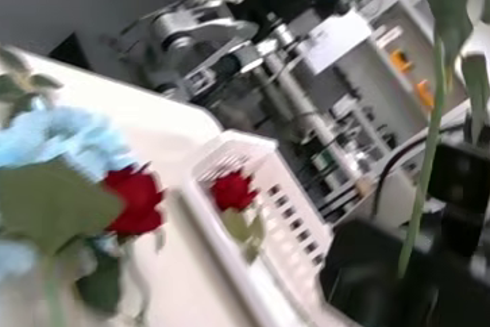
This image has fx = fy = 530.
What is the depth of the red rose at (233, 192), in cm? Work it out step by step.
True size ≈ 6.4 cm
Endpoints: (225, 174), (241, 210)
Size in the image = √((241 - 225)² + (210 - 174)²) = 39 px
Distance from the camera = focal length · true size / size in the image = 530 · 6.4 / 39 = 87.0 cm
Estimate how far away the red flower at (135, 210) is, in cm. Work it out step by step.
True size ≈ 6.6 cm
Endpoints: (129, 166), (139, 235)
Size in the image = √((139 - 129)² + (235 - 166)²) = 70 px
Distance from the camera = focal length · true size / size in the image = 530 · 6.6 / 70 = 50.0 cm
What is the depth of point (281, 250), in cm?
97.3
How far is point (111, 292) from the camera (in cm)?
49.0
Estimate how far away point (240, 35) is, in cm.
236.8
